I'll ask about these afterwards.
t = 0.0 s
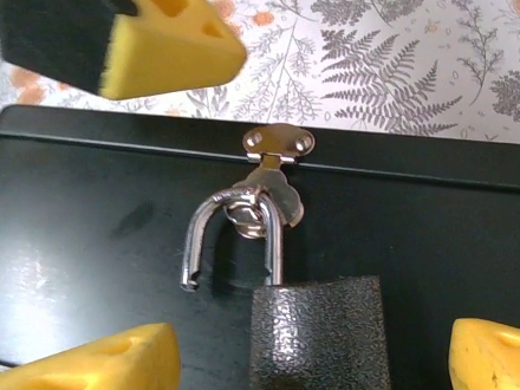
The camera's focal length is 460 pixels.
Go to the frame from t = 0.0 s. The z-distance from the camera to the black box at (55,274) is 0.143 m.
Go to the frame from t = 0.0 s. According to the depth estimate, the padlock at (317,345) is 0.097 m from the camera.
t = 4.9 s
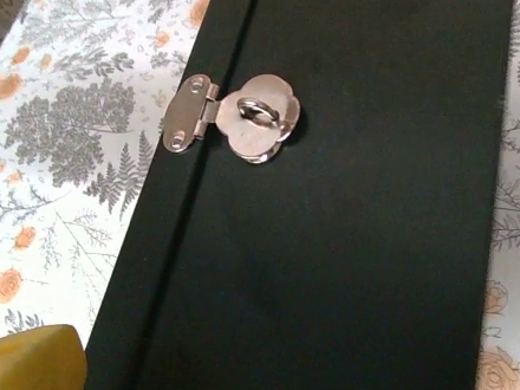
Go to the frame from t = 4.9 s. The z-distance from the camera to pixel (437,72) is 0.097 m.
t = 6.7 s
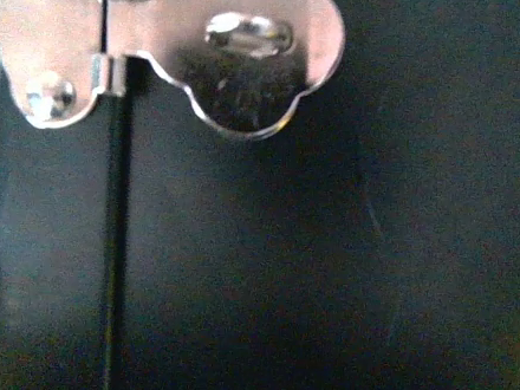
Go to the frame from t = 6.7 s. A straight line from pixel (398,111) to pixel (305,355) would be 0.038 m long.
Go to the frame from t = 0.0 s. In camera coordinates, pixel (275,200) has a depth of 0.129 m.
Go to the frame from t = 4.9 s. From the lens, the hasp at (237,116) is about 0.115 m away.
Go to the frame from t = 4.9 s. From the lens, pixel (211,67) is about 0.130 m away.
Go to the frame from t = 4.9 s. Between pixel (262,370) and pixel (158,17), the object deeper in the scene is pixel (158,17).
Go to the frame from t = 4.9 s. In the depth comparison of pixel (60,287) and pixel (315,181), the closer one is pixel (315,181).
